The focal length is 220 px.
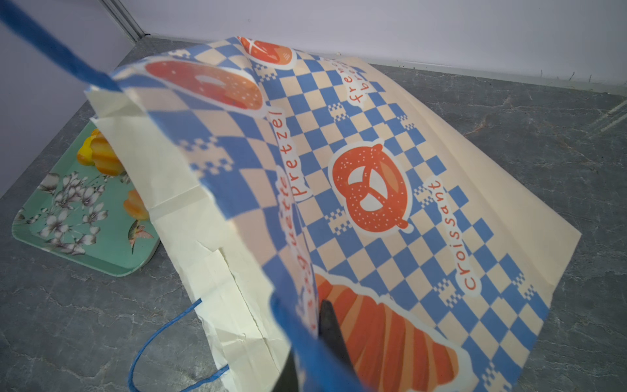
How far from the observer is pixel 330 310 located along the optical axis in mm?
85

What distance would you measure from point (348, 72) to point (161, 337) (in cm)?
40.9

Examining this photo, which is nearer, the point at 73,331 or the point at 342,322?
the point at 342,322

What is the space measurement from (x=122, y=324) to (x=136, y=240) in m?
0.118

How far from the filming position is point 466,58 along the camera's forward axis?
44.2 centimetres

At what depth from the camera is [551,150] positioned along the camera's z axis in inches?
13.94

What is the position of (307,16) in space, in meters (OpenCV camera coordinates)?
(-0.020, -0.344, 0.470)

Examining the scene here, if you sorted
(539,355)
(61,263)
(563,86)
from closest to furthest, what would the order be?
1. (539,355)
2. (61,263)
3. (563,86)

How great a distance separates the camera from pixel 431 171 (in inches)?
7.74

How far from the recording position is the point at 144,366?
11.85 inches

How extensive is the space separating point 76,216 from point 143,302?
0.741 ft

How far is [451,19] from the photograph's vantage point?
400 mm

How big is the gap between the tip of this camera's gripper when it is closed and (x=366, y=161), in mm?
121

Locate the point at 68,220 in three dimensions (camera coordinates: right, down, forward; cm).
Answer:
(-46.0, 5.7, 40.7)

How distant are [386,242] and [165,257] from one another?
36.9cm

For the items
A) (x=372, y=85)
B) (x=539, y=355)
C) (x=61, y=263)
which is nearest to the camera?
(x=372, y=85)

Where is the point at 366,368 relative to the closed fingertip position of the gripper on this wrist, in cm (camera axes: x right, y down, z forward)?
(2.2, 2.3, 0.1)

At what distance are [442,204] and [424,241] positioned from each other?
1.61 inches

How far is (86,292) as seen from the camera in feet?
1.159

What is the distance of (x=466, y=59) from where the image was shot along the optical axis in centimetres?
44.4

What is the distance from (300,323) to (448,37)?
538 millimetres

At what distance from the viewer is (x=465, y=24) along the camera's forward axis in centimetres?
39.8

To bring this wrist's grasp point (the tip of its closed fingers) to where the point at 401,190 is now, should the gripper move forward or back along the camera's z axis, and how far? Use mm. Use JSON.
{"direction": "forward", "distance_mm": 85}

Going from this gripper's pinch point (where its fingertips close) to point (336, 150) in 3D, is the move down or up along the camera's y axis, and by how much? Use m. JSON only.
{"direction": "up", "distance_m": 0.079}

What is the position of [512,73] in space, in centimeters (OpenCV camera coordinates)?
(38.0, -20.9, 42.8)

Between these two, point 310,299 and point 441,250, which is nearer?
point 310,299

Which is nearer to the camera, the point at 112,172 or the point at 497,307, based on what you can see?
the point at 497,307
